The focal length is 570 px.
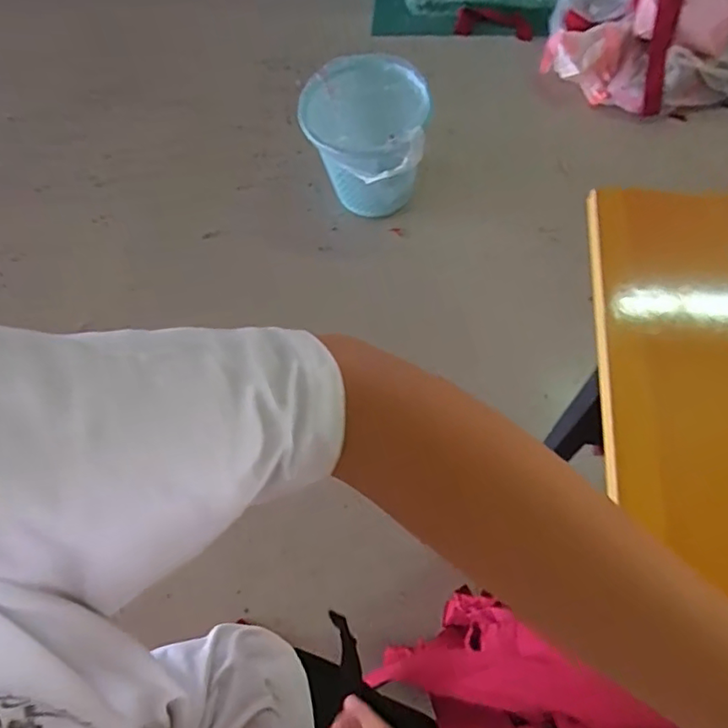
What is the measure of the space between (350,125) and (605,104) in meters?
0.65

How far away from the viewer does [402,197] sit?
1.31 metres

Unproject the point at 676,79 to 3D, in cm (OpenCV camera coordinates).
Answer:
(70.8, -64.4, 127.4)

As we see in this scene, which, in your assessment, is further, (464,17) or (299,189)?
(464,17)

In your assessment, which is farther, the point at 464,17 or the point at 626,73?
the point at 464,17

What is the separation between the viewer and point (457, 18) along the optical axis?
1.55m

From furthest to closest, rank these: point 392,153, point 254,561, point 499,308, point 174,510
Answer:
point 499,308, point 392,153, point 254,561, point 174,510

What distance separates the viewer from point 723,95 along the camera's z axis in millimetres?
1359

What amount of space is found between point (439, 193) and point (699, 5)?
703mm

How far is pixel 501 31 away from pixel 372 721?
5.529ft

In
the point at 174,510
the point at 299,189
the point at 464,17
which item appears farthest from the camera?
the point at 464,17

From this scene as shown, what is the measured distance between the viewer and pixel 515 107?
150.2 centimetres

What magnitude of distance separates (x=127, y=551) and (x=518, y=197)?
58.98 inches

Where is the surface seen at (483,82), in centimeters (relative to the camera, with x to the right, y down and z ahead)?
(31.9, -74.8, 152.2)

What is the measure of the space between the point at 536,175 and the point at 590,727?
143.2cm

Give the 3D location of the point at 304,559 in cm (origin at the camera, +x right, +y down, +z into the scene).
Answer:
(-10.5, 34.8, 101.2)

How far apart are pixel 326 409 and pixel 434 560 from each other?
2.749 ft

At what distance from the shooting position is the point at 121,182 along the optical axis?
1489 millimetres

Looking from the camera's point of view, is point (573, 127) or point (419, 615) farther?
point (573, 127)

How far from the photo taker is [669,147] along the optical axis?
1.36m

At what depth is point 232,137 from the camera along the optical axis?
146.8 cm

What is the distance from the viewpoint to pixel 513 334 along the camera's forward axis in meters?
1.28

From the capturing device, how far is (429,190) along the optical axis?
1.60 metres
